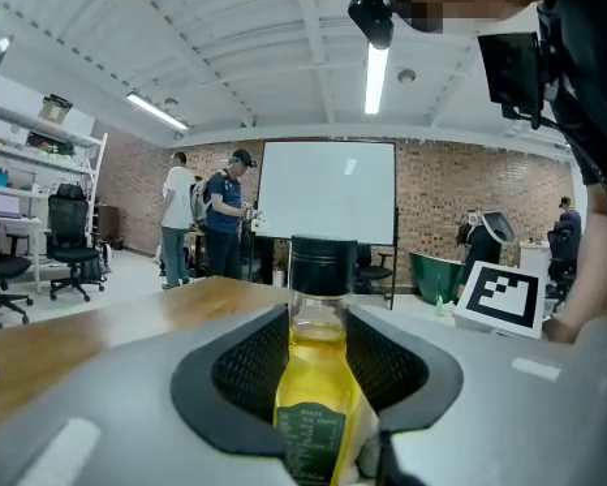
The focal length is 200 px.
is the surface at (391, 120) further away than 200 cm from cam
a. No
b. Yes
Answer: b
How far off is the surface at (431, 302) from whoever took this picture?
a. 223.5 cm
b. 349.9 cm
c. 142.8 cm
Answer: a
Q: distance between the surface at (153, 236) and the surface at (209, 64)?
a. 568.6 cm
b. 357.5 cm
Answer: b
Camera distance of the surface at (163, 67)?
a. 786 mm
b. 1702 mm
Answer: b
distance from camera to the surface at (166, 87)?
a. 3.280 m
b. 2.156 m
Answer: b
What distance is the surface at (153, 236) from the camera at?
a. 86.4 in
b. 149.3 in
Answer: b
